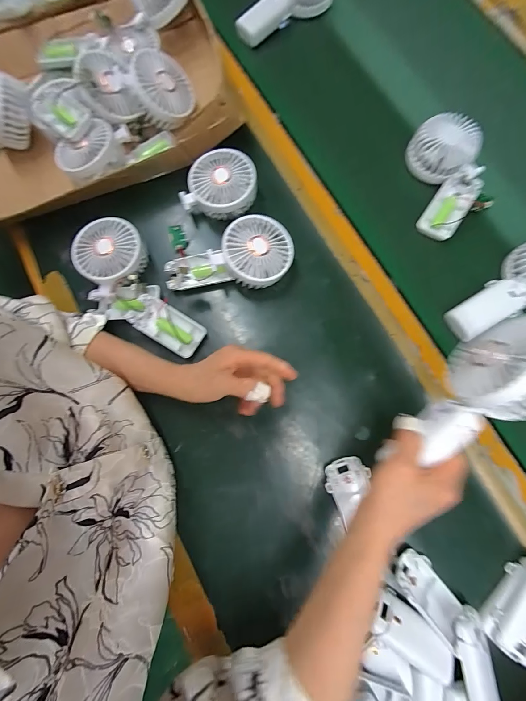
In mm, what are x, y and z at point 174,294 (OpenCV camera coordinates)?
(-125, -79, 439)

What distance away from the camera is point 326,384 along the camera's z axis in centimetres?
39.6

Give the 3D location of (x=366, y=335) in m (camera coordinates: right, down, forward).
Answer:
(0.135, -0.020, 0.404)

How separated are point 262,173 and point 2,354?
0.399 metres

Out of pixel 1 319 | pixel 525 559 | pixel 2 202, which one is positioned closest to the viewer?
pixel 1 319

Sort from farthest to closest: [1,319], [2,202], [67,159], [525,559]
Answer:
[2,202]
[67,159]
[525,559]
[1,319]

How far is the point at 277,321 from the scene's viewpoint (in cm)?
42.0

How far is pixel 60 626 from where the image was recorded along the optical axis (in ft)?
0.632

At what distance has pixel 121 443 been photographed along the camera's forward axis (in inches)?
12.60

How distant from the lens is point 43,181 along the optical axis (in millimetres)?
503

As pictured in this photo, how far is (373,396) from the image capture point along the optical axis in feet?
1.263

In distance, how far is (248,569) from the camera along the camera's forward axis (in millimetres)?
359

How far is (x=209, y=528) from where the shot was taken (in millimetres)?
369

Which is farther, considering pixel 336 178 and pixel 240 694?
pixel 336 178

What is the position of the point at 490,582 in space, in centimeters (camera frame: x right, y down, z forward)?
(25.4, 25.9, 34.7)

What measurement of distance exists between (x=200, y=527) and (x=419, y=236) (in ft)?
1.578

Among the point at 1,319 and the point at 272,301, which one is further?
the point at 272,301

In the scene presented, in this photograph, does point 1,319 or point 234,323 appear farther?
point 234,323

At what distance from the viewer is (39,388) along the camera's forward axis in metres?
0.267

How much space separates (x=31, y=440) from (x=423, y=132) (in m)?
0.586

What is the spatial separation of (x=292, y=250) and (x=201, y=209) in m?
0.149

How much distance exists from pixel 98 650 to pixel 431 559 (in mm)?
334

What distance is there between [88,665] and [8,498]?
0.122 m
